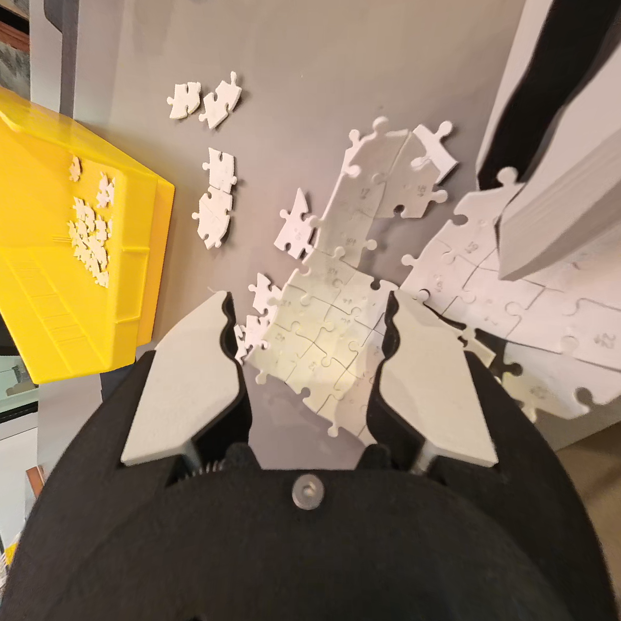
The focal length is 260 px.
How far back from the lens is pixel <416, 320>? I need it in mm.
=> About 101 millimetres.
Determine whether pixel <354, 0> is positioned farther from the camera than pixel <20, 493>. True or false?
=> False
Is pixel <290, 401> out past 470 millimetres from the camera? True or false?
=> False
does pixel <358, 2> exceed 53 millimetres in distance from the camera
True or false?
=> True
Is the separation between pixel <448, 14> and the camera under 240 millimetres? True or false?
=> True
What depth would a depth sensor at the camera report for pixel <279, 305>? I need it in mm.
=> Its depth is about 144 millimetres.
